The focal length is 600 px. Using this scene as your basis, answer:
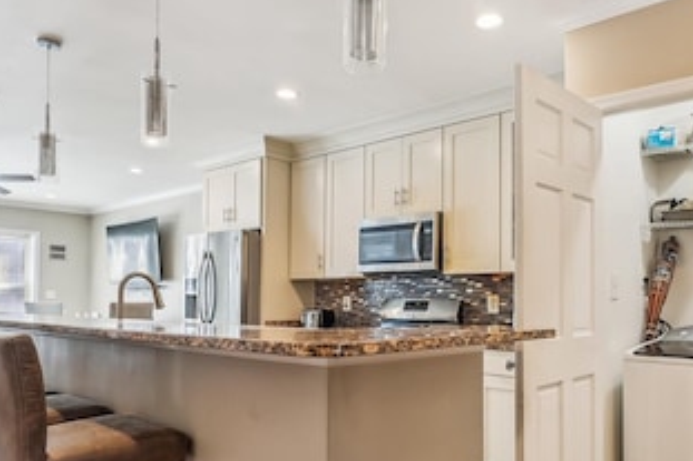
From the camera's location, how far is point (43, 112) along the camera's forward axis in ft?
14.9

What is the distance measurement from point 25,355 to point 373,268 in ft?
9.78

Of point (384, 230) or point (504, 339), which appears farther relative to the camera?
point (384, 230)

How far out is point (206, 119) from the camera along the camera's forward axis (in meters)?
4.65

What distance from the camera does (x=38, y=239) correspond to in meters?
8.56

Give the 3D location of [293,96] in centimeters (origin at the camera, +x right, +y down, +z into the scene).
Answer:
(-33, -84, 414)

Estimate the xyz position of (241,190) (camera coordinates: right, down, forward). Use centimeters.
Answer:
(-90, -31, 544)

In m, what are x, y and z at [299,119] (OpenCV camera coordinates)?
(-0.33, -0.79, 4.65)

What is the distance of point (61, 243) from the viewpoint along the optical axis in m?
8.76

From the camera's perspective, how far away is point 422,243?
4.12 m

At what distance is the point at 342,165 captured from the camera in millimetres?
4937

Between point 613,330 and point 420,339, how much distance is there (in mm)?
1765

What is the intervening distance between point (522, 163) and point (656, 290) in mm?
1433

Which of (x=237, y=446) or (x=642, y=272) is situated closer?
(x=237, y=446)

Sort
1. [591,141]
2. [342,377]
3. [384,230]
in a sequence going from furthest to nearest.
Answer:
[384,230] → [591,141] → [342,377]

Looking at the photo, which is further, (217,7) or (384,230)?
(384,230)

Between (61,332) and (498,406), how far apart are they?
2.52m

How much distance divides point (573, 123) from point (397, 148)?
83.9 inches

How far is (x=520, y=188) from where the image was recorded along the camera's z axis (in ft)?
7.04

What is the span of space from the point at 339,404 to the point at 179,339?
1.47 feet

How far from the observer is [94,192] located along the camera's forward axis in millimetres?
7684

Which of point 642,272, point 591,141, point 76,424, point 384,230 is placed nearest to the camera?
point 76,424

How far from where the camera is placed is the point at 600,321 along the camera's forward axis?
2549 millimetres
